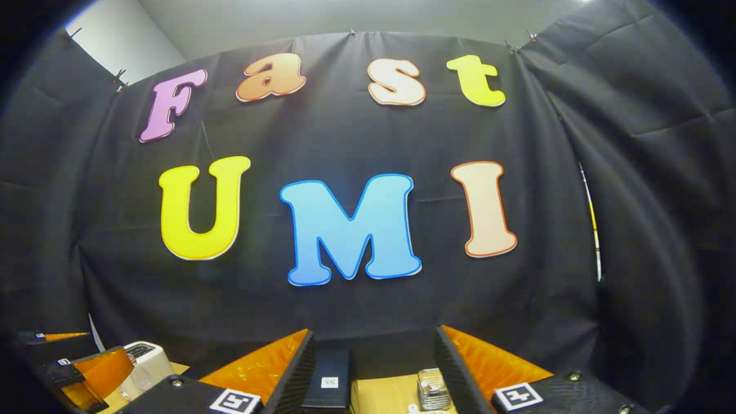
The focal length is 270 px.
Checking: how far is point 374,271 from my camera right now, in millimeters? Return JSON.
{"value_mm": 642}
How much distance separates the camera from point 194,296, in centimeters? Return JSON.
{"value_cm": 58.4}
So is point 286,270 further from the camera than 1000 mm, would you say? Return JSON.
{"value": false}
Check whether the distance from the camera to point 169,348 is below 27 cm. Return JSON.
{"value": false}
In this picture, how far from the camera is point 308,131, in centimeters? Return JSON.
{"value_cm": 71.5}
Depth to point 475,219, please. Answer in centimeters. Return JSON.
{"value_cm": 68.9}
